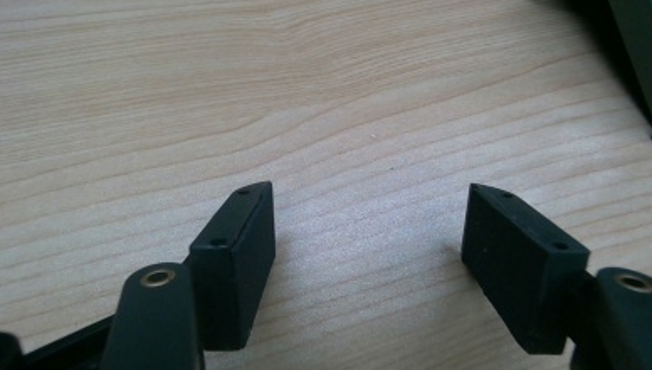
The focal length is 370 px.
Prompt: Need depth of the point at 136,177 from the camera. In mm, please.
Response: About 124 mm from the camera.

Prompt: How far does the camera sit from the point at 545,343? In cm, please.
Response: 7.0 cm, roughly.

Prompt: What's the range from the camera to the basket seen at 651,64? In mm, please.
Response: I'd estimate 127 mm.

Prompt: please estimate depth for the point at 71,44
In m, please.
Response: It's roughly 0.158 m from the lens.

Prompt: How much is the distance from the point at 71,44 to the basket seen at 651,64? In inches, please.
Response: Around 9.0 in, point to point.

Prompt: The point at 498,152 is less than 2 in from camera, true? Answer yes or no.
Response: no

